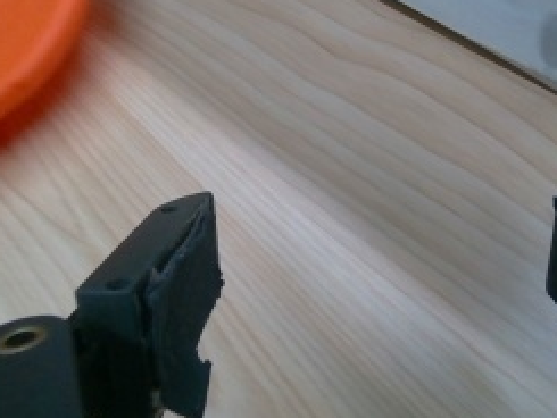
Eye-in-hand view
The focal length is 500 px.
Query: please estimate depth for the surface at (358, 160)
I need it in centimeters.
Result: Roughly 15.9 centimeters from the viewpoint.
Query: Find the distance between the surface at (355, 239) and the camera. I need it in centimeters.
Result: Looks like 14.6 centimeters.
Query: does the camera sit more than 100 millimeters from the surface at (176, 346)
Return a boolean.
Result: False
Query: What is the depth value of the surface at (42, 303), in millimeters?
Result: The depth is 154 millimeters.
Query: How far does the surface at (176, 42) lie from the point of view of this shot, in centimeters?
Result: The depth is 19.8 centimeters.
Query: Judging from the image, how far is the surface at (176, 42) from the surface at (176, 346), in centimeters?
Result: Looks like 15.1 centimeters.
